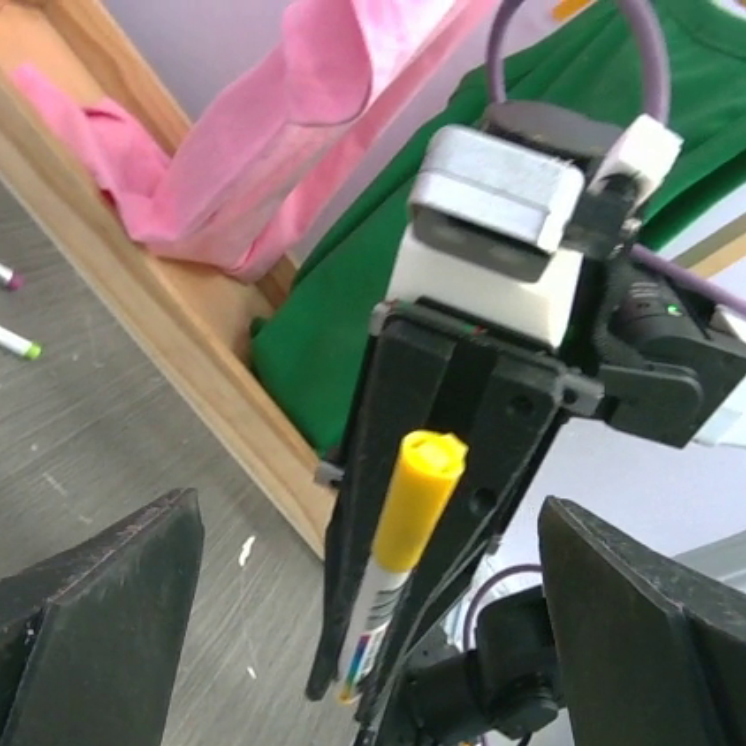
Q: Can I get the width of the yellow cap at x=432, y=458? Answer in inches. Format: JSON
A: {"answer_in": 0.4}
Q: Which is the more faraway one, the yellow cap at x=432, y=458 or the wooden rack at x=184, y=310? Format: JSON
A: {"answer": "wooden rack"}
